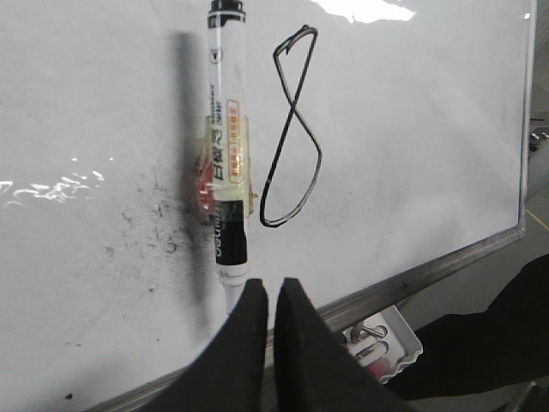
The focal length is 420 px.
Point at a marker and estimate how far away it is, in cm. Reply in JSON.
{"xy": [226, 16], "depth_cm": 16.5}
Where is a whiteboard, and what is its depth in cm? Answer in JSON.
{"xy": [413, 100], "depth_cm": 33.2}
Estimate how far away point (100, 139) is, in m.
0.161
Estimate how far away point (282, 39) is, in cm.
22.4
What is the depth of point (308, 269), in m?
0.255
